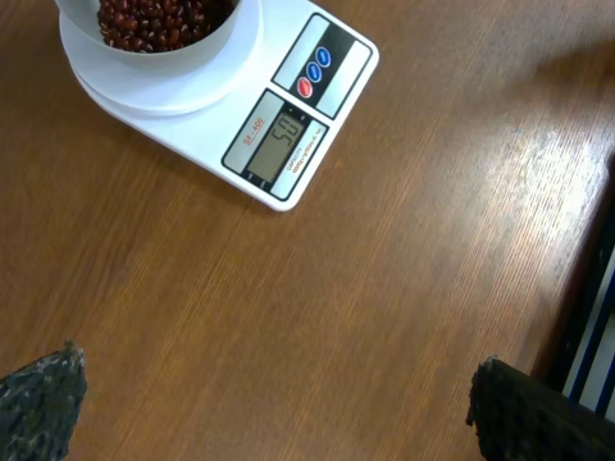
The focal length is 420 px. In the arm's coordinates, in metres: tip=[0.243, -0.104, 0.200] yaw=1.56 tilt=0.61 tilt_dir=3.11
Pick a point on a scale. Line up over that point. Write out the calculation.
Scale: pixel (210, 114)
Going straight down, the gripper lands at: (279, 323)
Offset right in the picture ≈ -0.053 m
Offset up in the picture ≈ 0.147 m
Picture right, in the arm's axes = (cos(yaw), sin(yaw)) = (cos(1.56), sin(1.56)) = (0.011, 1.000)
Picture up, in the arm's axes = (-sin(yaw), cos(yaw)) = (-1.000, 0.011)
Move = offset right × picture right + offset up × picture up = -0.053 × (0.011, 1.000) + 0.147 × (-1.000, 0.011) = (-0.148, -0.051) m
New position = tip + move = (0.243, -0.104) + (-0.148, -0.051) = (0.095, -0.155) m
Length of the move = √((-0.148)² + (-0.051)²) = 0.157 m
Already lined up (within 0.02 m)? 0.157 ≥ 0.02, so no
